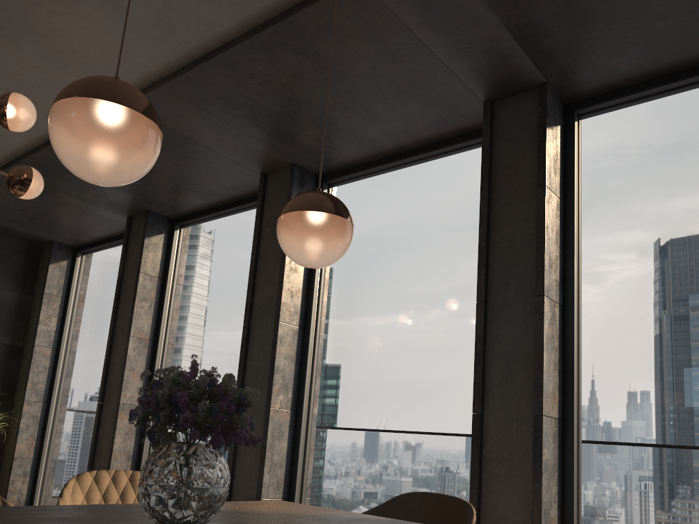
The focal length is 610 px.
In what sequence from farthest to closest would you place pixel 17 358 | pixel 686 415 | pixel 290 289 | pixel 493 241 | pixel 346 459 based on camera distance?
pixel 17 358 > pixel 290 289 > pixel 346 459 > pixel 493 241 > pixel 686 415

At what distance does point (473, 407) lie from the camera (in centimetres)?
317

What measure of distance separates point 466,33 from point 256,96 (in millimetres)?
1333

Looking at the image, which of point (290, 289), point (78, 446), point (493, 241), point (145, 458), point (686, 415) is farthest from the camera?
point (78, 446)

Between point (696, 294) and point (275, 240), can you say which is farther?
point (275, 240)

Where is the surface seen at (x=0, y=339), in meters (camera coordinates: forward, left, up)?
(6.72, 3.84, -0.85)

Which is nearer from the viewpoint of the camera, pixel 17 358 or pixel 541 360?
pixel 541 360

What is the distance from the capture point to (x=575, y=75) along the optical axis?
3.38 metres

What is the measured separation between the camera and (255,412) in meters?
4.23

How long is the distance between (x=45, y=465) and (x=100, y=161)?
20.6 feet

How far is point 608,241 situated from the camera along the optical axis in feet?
10.8

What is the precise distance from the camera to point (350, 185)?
4638 mm

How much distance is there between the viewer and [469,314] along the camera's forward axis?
3685 millimetres

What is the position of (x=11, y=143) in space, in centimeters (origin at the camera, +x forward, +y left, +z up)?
(481, 259, 90)

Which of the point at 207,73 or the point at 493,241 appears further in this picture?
the point at 207,73

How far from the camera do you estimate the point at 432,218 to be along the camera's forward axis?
407cm

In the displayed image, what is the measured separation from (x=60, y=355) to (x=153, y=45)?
4529mm

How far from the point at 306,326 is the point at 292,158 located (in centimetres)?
123

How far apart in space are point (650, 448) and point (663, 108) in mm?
1756

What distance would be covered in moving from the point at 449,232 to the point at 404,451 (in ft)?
4.63

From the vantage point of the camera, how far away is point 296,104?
387 cm

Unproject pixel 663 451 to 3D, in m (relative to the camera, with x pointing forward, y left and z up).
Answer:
(2.82, -1.47, -0.89)

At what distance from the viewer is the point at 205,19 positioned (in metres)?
3.27
